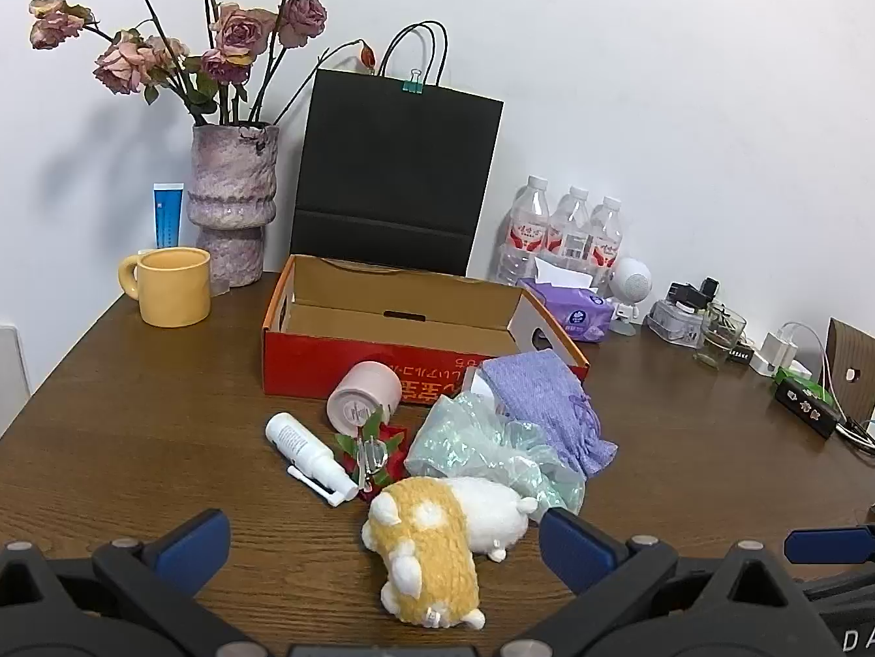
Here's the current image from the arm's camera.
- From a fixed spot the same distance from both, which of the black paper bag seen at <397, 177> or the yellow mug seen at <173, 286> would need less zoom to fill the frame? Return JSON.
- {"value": "the black paper bag"}
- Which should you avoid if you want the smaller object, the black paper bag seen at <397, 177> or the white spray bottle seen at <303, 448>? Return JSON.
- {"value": "the black paper bag"}
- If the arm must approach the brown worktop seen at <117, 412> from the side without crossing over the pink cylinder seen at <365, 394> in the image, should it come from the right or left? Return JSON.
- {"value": "left"}
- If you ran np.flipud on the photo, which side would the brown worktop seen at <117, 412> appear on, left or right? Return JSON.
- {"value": "left"}
